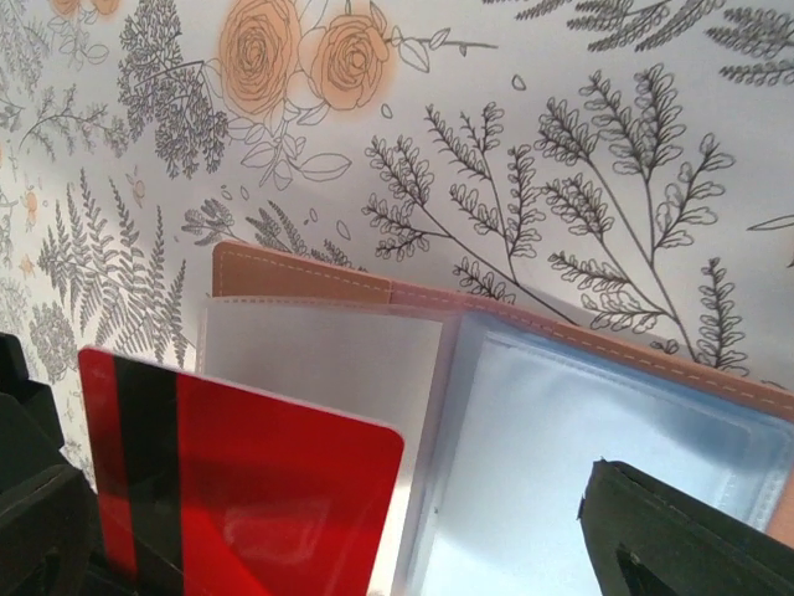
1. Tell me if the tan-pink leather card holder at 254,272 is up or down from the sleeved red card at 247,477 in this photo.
up
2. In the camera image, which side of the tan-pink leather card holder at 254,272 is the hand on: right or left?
right
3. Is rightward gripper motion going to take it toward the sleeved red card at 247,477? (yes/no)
No
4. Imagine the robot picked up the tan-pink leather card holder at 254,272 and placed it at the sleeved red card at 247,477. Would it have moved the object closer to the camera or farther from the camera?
closer
